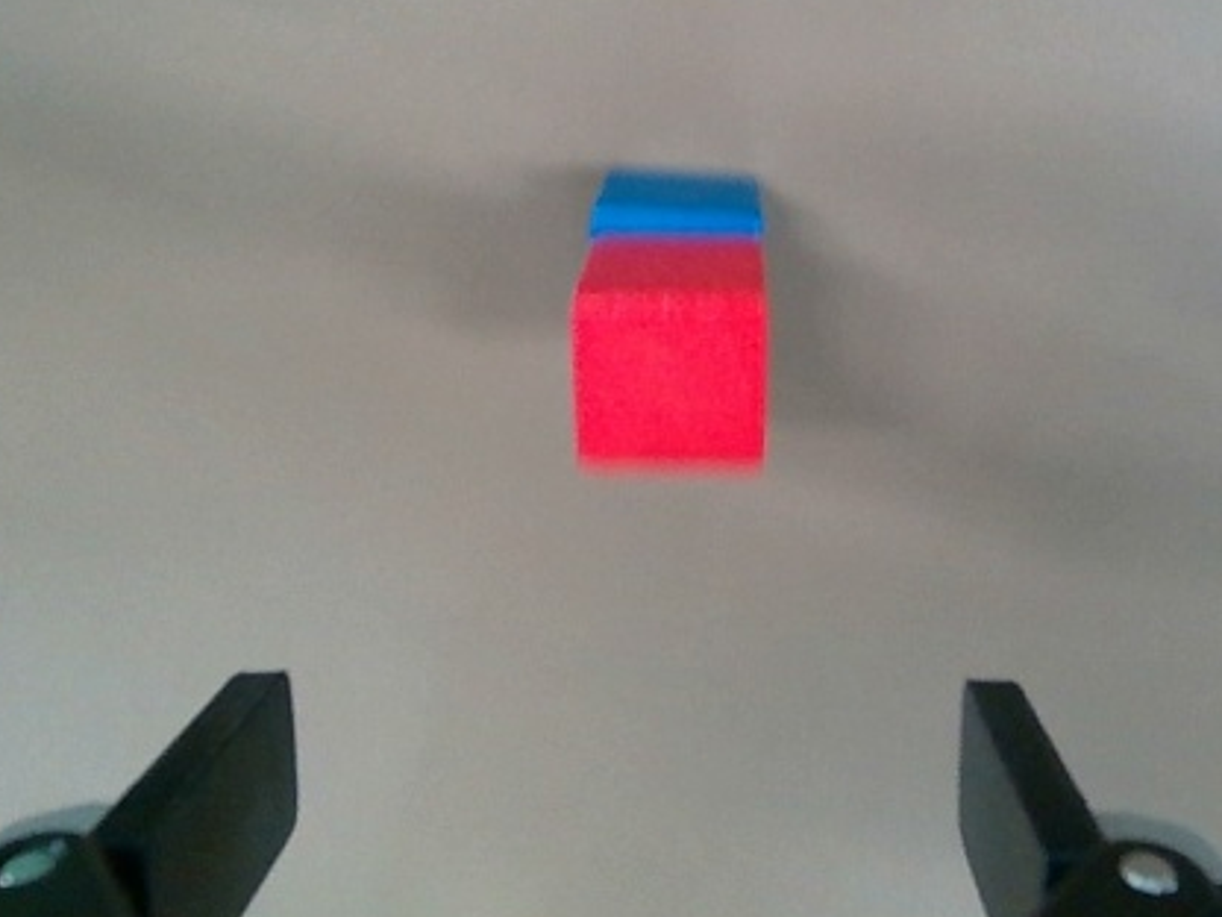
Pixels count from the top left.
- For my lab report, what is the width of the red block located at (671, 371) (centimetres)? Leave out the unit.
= 4.8
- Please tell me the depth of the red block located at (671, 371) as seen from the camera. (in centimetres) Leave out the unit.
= 28.7
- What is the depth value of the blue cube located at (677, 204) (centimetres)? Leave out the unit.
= 33.5
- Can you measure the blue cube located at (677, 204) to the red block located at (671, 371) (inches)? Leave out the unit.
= 2.6
